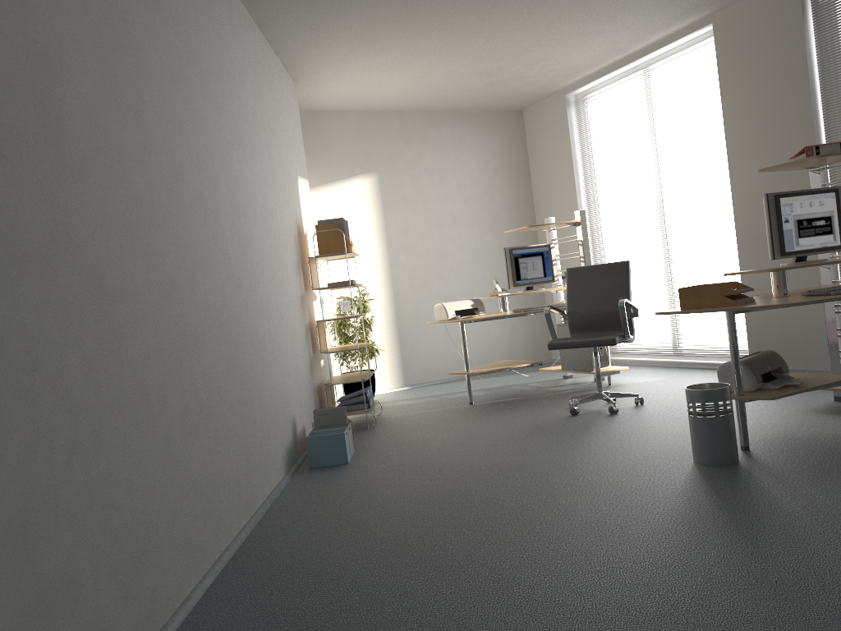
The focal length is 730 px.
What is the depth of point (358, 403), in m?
5.911
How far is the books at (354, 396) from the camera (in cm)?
594.6
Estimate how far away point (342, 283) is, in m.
6.005
